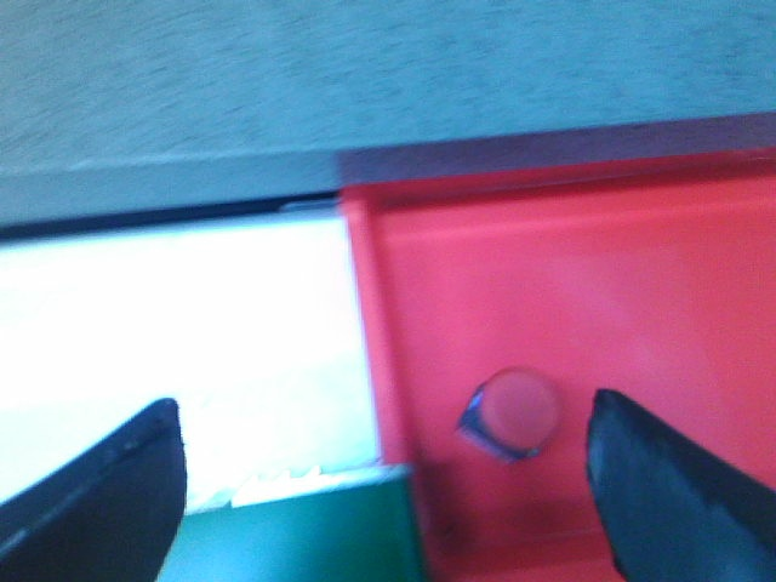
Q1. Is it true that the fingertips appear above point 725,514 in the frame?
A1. yes

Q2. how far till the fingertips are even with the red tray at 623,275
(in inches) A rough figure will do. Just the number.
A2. 10

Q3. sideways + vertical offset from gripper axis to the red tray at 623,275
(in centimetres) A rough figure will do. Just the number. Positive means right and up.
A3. 15, -6

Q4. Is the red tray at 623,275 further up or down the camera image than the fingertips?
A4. up

